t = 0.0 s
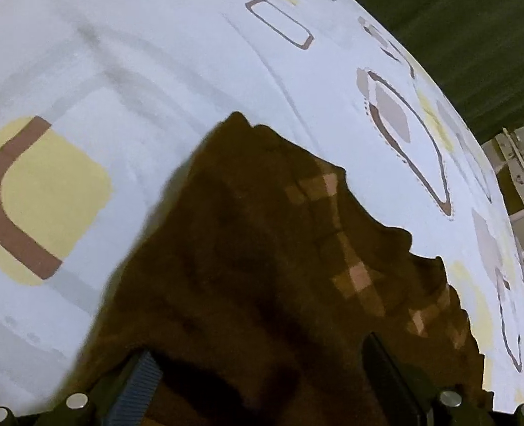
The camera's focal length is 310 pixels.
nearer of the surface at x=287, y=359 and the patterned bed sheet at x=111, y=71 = The surface at x=287, y=359.
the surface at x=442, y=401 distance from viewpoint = 6.2 cm.
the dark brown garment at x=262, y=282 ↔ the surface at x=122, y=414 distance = 10.1 cm.
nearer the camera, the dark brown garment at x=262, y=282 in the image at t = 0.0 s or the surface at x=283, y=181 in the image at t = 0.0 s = The dark brown garment at x=262, y=282 in the image at t = 0.0 s.
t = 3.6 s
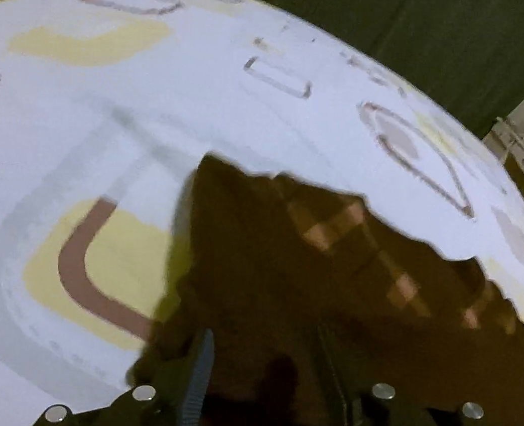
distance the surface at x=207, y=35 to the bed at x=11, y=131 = 41.1 cm.
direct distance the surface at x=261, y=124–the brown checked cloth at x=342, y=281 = 19.7 cm.
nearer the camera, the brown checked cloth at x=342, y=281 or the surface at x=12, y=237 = The surface at x=12, y=237.
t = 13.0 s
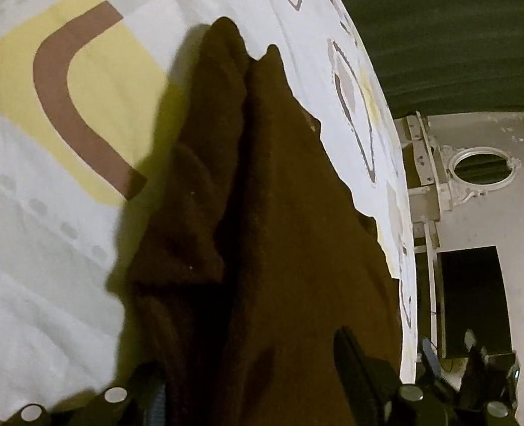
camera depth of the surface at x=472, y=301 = 178.4 cm.
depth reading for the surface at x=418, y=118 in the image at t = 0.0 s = 60.1 cm.
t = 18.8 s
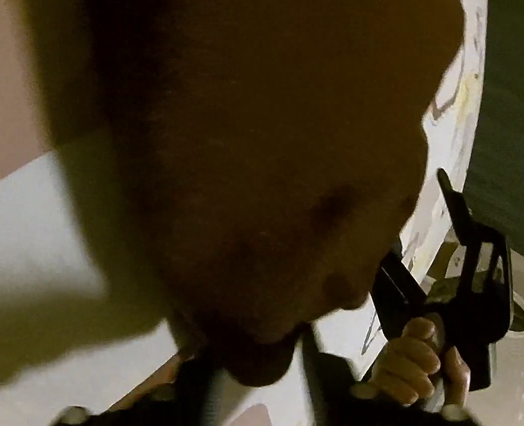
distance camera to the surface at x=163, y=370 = 15.7 cm.
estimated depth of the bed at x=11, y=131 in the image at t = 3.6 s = 18.4 cm.
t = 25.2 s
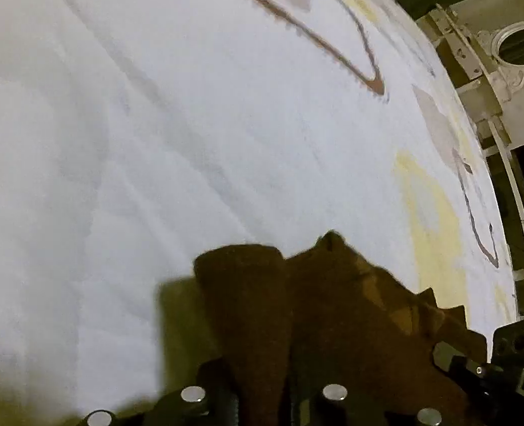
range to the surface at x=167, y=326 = 11.1 cm.
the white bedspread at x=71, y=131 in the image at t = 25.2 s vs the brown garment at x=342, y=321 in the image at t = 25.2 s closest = The white bedspread.
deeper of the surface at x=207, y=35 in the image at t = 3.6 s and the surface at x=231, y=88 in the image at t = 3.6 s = The surface at x=207, y=35 in the image at t = 3.6 s.
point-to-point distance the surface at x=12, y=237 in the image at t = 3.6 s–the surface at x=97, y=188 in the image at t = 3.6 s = 6.6 cm.
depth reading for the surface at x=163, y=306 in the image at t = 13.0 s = 9.7 cm.
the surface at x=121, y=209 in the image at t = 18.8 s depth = 11.2 cm.
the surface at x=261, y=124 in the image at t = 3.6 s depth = 31.9 cm.
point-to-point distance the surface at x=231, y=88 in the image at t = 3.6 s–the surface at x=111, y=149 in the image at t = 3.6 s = 19.4 cm.
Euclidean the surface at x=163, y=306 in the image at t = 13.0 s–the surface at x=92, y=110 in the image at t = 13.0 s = 7.8 cm.
